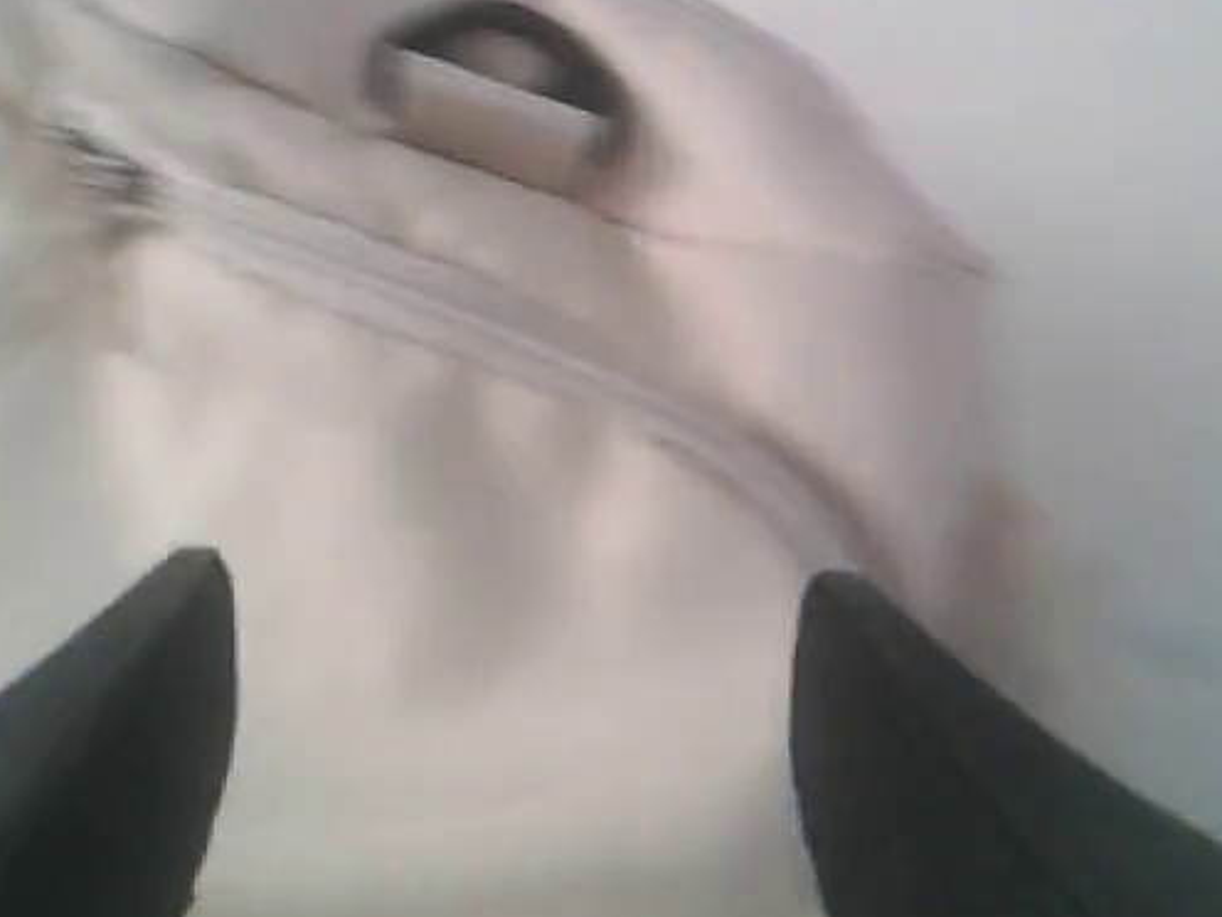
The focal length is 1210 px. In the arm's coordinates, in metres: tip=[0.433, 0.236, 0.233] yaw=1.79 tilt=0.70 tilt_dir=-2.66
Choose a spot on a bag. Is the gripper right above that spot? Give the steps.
Bag: pixel (114, 319)
Where the gripper would land: (676, 703)
Error right in the picture ≈ -0.129 m
Error up in the picture ≈ 0.088 m
Picture right, in the arm's axes = (cos(yaw), sin(yaw)) = (cos(1.79), sin(1.79)) = (-0.217, 0.976)
Picture up, in the arm's axes = (-sin(yaw), cos(yaw)) = (-0.976, -0.217)
Move = error right × picture right + error up × picture up = -0.129 × (-0.217, 0.976) + 0.088 × (-0.976, -0.217) = (-0.058, -0.145) m
Goal = tip + move = (0.433, 0.236) + (-0.058, -0.145) = (0.375, 0.091) m
Distance to move = √((-0.058)² + (-0.145)²) = 0.156 m
Lined up (within 0.02 m)? 0.156 ≥ 0.02, so no
